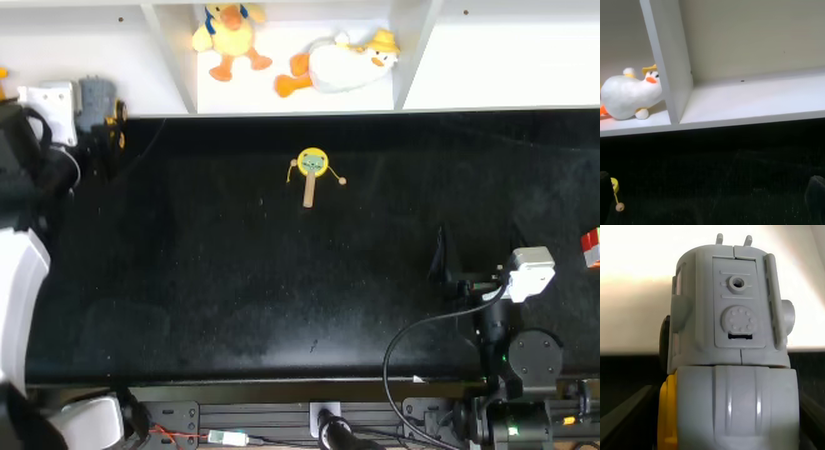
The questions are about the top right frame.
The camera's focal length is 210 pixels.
The shelf divider @ (667, 59) — how far ahead of the fingertips along the approach axis? Give it in millimeters. Leave out the unit.
219
Give the lateral move that would center the gripper on the shelf divider @ (667, 59). Give it in millimeters.
left 65
